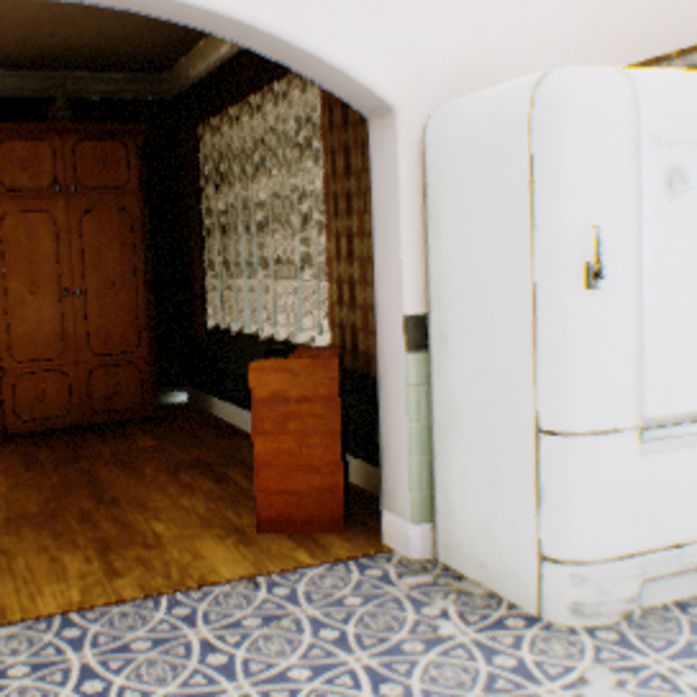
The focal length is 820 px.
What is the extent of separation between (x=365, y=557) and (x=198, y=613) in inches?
36.1

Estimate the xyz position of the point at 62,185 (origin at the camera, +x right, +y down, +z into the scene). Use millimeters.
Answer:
(-2395, -1355, 6512)

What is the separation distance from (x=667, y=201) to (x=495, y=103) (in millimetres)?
719

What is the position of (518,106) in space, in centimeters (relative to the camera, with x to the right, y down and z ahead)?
(60, -89, 311)

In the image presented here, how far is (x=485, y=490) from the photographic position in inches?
137

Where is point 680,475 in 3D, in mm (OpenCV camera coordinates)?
(1223, 476, 3343)

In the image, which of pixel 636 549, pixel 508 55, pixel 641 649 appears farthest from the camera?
pixel 508 55

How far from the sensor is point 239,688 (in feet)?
8.88

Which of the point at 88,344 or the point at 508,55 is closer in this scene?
the point at 508,55

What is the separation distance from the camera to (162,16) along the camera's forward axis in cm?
332

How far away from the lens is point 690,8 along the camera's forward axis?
4.36 m

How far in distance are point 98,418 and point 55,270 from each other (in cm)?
132

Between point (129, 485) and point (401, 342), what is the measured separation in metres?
2.29

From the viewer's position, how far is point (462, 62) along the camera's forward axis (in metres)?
3.75

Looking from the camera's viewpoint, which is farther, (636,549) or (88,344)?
(88,344)

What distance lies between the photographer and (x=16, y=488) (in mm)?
5076

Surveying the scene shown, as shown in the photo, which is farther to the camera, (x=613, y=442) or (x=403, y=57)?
(x=403, y=57)

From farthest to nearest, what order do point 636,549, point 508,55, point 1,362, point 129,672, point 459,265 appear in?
1. point 1,362
2. point 508,55
3. point 459,265
4. point 636,549
5. point 129,672

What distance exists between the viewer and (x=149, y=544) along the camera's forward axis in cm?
404

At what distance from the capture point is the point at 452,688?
274cm

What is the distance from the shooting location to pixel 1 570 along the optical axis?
3.70 m

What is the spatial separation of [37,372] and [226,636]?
418cm

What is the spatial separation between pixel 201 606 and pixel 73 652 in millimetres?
577
